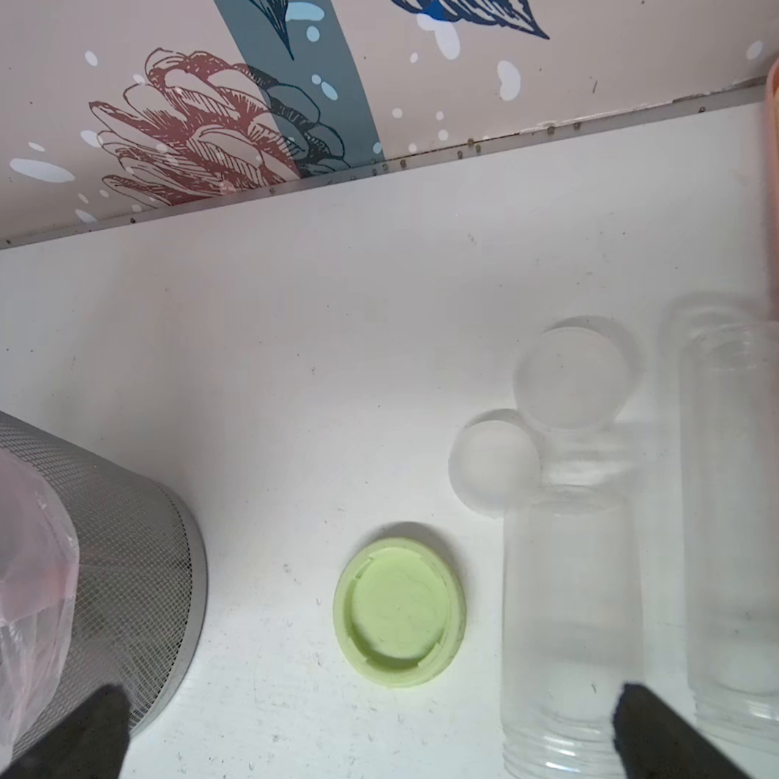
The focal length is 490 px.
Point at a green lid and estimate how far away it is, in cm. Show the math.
Position in the image: (400, 609)
Edge pixels: (334, 612), (464, 612)
Span in the image = 464 − 334 = 130 px
True span ≈ 7.9 cm
Depth = focal length × true span ÷ span in the image = 490 × 7.9 ÷ 130 = 29.8 cm
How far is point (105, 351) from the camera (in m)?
0.47
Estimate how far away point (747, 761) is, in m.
0.23
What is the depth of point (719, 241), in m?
0.31
